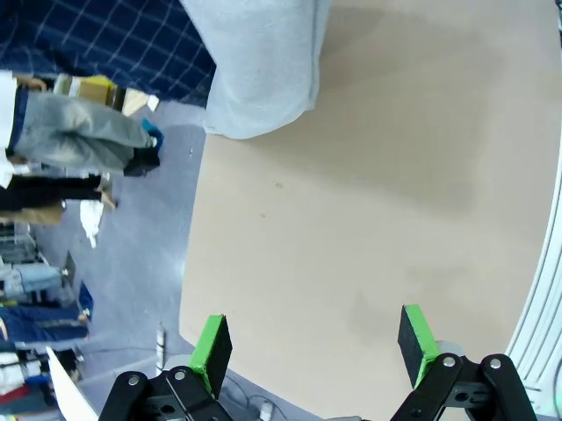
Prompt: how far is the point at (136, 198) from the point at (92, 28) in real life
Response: Around 1.92 meters

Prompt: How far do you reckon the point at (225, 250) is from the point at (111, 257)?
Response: Around 2.25 meters

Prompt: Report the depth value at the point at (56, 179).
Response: Around 1.98 meters

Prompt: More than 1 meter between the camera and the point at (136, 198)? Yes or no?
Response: Yes

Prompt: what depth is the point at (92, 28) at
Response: Around 0.39 meters

